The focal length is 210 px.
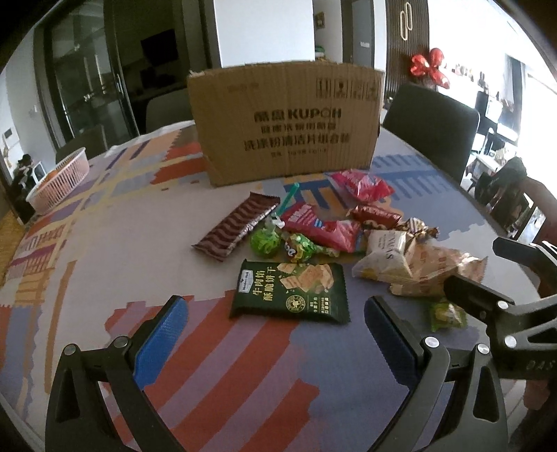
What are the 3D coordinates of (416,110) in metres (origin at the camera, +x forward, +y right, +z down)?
(0.551, 0.508, -0.459)

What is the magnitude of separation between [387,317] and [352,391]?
72 millimetres

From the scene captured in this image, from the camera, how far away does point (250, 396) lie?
4.43 inches

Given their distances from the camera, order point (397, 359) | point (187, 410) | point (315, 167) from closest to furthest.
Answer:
point (397, 359) → point (187, 410) → point (315, 167)

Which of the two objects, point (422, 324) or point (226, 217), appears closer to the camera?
point (422, 324)

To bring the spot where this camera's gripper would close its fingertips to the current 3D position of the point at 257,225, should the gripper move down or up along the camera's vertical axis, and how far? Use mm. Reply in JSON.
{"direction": "up", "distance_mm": 46}

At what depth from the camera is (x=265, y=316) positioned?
154 mm

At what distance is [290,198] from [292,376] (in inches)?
7.31

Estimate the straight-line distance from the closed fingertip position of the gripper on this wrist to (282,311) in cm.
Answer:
2.6

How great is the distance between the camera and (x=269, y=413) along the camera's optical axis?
0.103m

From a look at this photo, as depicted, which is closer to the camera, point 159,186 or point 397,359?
point 397,359

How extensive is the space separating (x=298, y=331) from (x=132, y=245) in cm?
21.0

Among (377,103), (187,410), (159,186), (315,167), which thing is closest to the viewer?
(187,410)

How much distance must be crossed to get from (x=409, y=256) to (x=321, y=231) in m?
0.085

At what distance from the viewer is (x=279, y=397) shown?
0.365ft

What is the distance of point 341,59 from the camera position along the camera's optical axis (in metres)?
2.411

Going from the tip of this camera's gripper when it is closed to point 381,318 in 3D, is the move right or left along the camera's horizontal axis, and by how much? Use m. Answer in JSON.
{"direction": "right", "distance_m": 0.049}

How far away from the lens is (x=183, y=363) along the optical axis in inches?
5.05

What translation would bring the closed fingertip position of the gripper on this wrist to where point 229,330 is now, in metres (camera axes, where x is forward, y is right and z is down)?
(0.017, -0.034, 0.036)

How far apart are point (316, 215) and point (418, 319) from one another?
13.3cm

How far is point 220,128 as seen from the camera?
21.3 cm

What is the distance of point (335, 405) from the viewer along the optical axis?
10.3 centimetres

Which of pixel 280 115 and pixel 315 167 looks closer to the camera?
pixel 280 115

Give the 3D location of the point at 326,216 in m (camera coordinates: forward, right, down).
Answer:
(0.224, 0.053, -0.021)

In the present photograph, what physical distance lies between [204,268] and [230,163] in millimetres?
135

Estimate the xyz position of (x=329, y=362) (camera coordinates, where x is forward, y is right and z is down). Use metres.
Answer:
(0.126, 0.036, 0.087)

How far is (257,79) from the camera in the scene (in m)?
0.177
